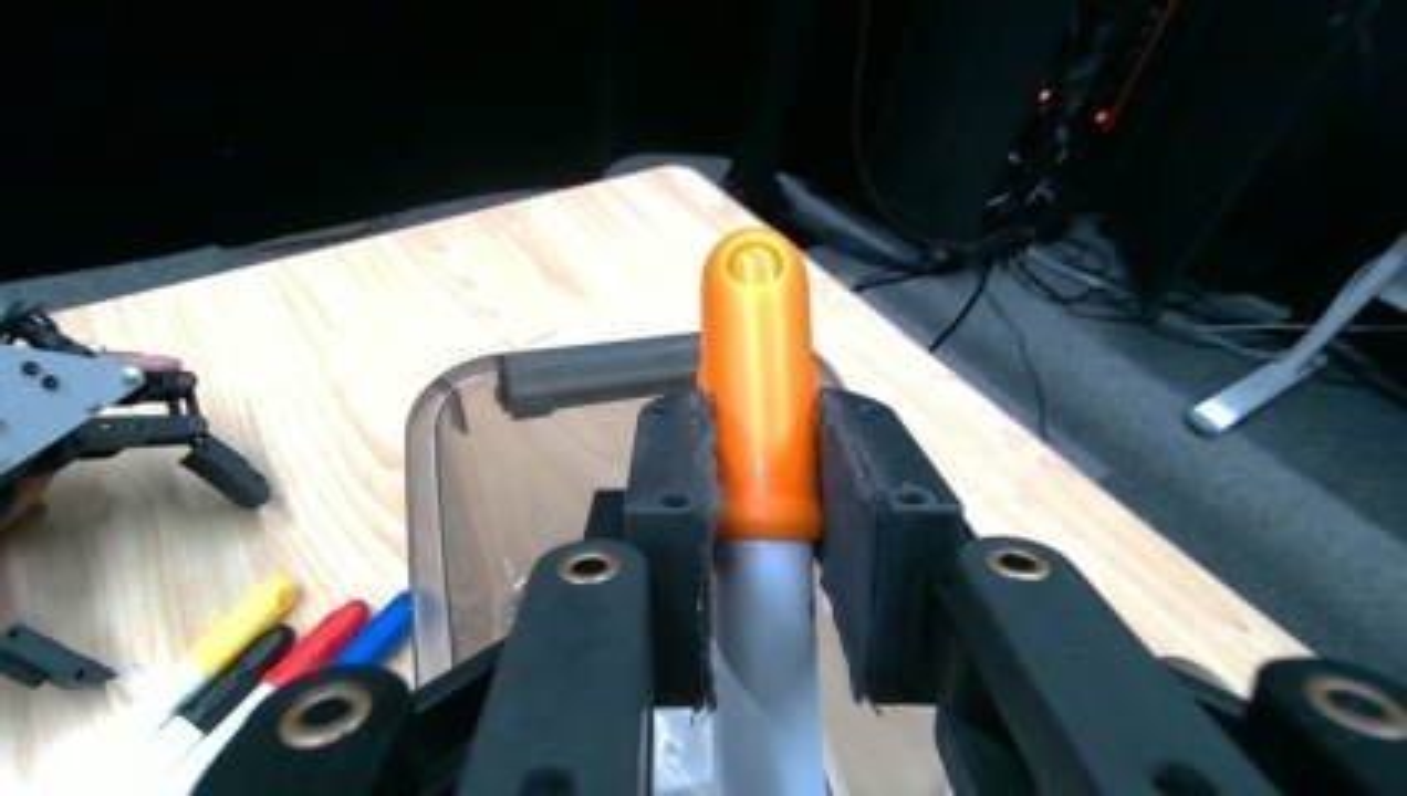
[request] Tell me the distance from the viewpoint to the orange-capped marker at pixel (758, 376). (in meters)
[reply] 0.108 m
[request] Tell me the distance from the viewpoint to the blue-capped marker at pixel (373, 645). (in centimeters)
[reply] 30.5 cm
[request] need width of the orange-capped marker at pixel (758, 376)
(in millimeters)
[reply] 18 mm
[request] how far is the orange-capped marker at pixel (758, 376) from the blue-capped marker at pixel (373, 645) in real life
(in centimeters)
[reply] 26.8 cm
